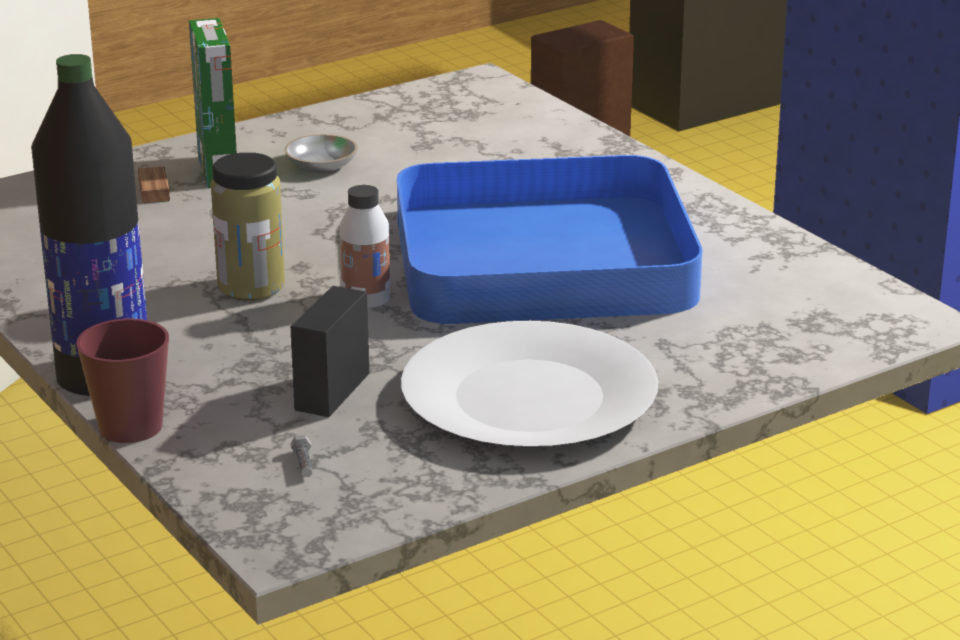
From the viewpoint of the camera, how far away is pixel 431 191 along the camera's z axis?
230.0 centimetres

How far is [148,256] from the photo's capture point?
2.202 meters

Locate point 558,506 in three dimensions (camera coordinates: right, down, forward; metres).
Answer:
(0.067, 0.160, 1.808)

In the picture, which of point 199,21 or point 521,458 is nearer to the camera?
point 521,458

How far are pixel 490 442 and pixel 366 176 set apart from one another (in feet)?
2.083

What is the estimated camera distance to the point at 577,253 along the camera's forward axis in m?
2.199

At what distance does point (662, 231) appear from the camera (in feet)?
7.369

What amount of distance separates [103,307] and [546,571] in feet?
4.159

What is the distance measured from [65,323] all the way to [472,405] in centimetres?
37.6

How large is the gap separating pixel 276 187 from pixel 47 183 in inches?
11.18

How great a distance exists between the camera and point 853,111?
3.383 metres

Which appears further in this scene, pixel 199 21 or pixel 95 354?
pixel 199 21

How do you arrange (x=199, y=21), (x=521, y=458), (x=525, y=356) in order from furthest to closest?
(x=199, y=21) → (x=525, y=356) → (x=521, y=458)

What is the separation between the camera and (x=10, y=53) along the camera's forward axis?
334.1 cm

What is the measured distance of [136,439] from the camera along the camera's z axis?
6.118ft

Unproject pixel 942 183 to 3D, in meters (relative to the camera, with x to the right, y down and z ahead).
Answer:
(0.712, -0.210, 3.252)

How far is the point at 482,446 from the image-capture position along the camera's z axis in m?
1.859
